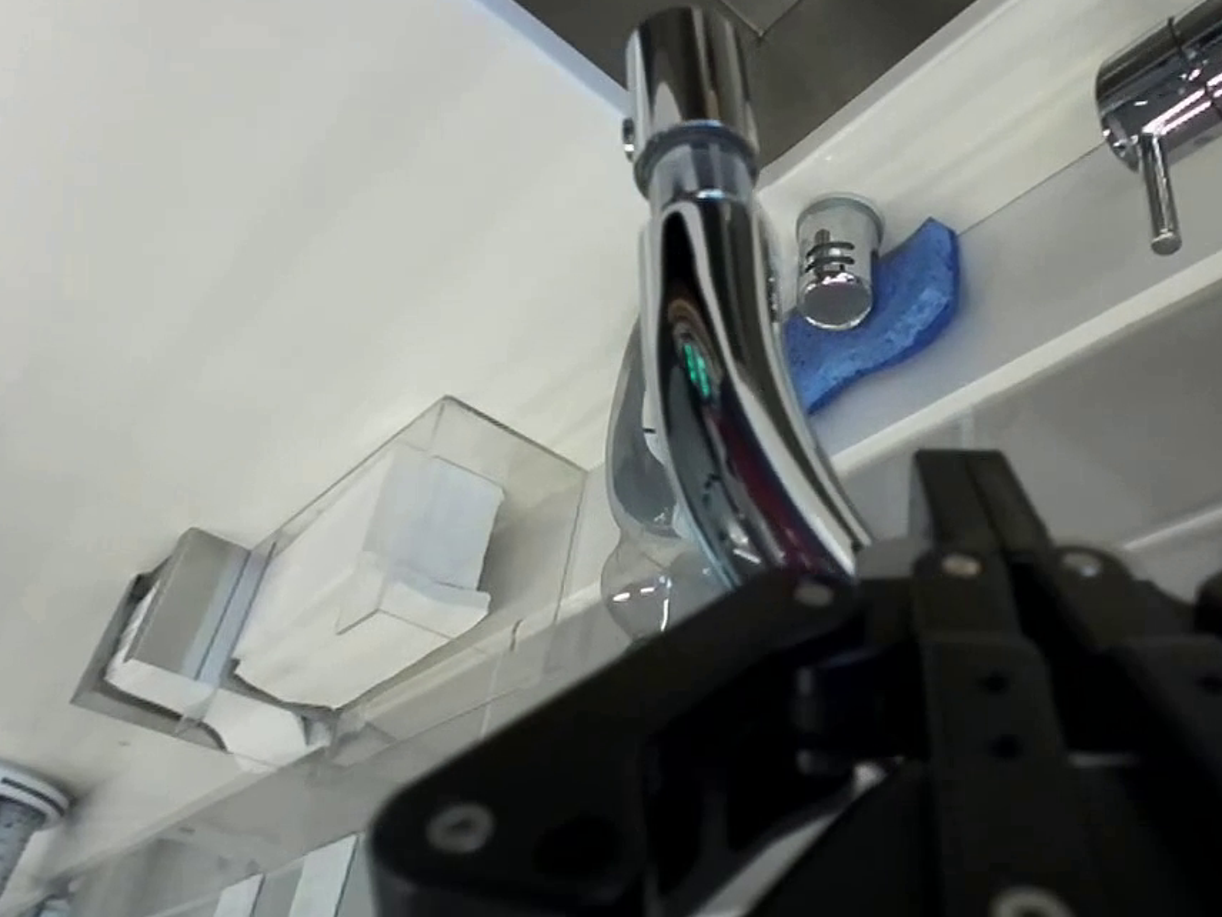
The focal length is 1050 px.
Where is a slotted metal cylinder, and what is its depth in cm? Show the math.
Location: (838, 263)
Opposite edges: (838, 197), (838, 330)
Span in the image = 330 − 197 = 133 px
Real span ≈ 7.0 cm
Depth = focal length × real span / span in the image = 1050 × 7.0 / 133 = 55.3 cm
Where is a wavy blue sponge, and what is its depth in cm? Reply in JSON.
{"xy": [895, 304], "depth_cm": 52.1}
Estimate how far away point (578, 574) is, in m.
0.681
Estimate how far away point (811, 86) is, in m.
0.581
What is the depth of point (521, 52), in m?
0.487
